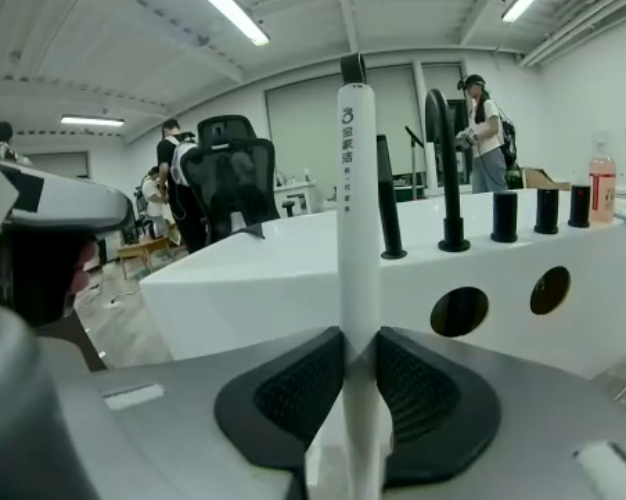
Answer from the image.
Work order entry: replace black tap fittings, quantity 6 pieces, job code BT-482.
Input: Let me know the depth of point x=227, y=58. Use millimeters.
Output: 2324 millimeters
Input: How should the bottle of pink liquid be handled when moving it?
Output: Grip it gently around the body and keep it upright so the liquid doesn't spill.
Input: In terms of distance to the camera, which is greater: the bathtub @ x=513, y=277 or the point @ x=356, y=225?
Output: the bathtub
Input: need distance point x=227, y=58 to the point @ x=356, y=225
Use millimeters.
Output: 3766 millimeters
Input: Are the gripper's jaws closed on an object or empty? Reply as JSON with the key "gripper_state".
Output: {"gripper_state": "closed on an object"}
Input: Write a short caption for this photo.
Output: Gripper holding a white handle near a bathtub
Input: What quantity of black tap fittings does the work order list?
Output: The work order lists 6 pieces.
